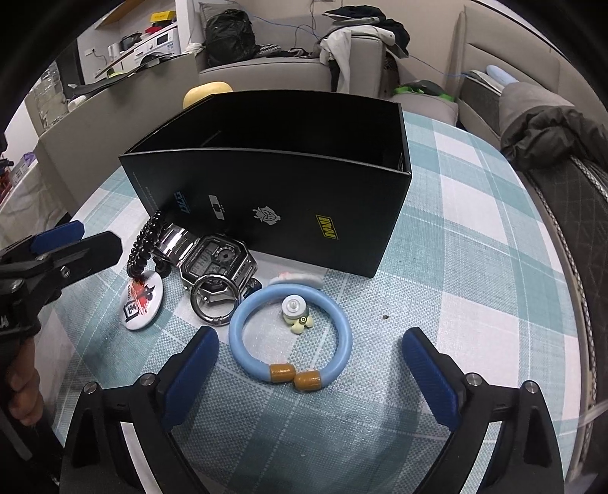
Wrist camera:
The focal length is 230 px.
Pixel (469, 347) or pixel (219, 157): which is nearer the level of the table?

It's pixel (469, 347).

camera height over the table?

It's 11.7 cm up.

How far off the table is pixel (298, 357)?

Its height is 0.0 cm.

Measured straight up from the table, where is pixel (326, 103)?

It's 6.3 cm up.

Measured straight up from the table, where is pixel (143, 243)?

Its height is 3.0 cm.

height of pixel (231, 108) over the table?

It's 5.7 cm up.

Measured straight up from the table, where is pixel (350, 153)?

Its height is 1.9 cm.

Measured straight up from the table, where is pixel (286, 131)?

Its height is 3.2 cm.

